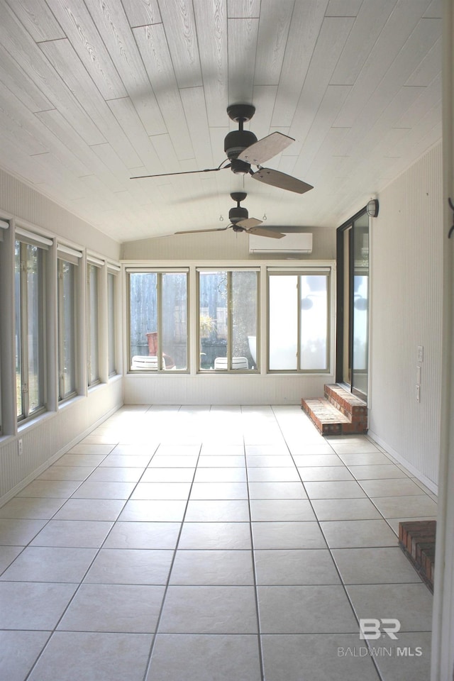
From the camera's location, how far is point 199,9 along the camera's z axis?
2.09 m

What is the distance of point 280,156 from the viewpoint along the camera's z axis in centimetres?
400

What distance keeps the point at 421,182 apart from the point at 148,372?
513 cm

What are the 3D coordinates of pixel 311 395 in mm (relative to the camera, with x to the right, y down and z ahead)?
(1399, 907, 7531)

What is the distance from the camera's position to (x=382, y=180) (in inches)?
183

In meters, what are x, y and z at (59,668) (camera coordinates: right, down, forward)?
(-0.69, 1.35, 1.88)

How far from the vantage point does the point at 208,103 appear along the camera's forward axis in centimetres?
300

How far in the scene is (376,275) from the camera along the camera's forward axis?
5.15 meters

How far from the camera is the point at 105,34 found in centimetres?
220

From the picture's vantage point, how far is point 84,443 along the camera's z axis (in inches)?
207

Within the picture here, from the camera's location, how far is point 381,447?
195 inches

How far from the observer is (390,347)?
4691mm

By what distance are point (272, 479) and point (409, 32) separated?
3.36 meters

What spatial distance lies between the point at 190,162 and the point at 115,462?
9.74ft

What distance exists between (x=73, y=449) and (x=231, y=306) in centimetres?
361

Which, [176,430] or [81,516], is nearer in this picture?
[81,516]

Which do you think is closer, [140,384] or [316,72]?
[316,72]

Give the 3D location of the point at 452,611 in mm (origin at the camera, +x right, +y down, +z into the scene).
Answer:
(641, 770, 1295)

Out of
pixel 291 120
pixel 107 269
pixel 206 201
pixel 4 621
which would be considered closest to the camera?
pixel 4 621

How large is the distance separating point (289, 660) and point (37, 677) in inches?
40.6

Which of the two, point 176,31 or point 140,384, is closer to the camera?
point 176,31

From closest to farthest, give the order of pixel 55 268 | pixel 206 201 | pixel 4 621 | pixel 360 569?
pixel 4 621, pixel 360 569, pixel 55 268, pixel 206 201

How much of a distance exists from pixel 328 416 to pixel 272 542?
3.12 m
